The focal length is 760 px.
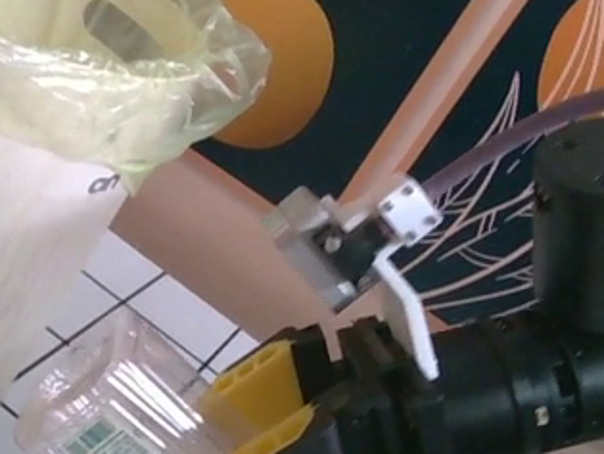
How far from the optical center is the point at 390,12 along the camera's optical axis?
2.433ft

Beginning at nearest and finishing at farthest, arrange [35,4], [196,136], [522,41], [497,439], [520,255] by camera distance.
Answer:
[497,439] → [196,136] → [35,4] → [522,41] → [520,255]

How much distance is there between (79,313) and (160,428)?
1.357 feet

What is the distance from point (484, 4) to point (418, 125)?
124 mm

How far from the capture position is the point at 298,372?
33.2 centimetres

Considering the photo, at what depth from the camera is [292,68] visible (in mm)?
781

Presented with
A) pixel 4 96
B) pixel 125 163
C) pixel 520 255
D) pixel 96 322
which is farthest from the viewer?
pixel 520 255

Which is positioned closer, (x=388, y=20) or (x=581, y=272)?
(x=581, y=272)

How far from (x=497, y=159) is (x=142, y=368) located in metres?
0.537

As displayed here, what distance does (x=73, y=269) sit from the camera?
1.498ft

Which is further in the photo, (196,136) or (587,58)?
(587,58)

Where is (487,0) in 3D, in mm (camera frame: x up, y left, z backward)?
(205, -166, -716)

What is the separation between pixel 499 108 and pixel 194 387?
52.2cm

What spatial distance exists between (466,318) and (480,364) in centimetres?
51.7

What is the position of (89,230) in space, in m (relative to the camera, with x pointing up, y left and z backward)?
(-0.002, 0.124, -0.431)

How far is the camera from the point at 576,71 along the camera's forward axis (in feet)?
2.339

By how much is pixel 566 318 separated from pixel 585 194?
5.4 centimetres

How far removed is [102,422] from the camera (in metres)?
0.278

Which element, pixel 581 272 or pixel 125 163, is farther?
pixel 125 163

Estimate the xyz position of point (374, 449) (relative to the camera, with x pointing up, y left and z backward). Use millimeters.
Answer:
(-78, -25, -268)

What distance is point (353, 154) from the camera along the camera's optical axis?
2.585 feet

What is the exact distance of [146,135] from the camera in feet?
1.301

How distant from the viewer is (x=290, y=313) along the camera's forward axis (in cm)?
85.0
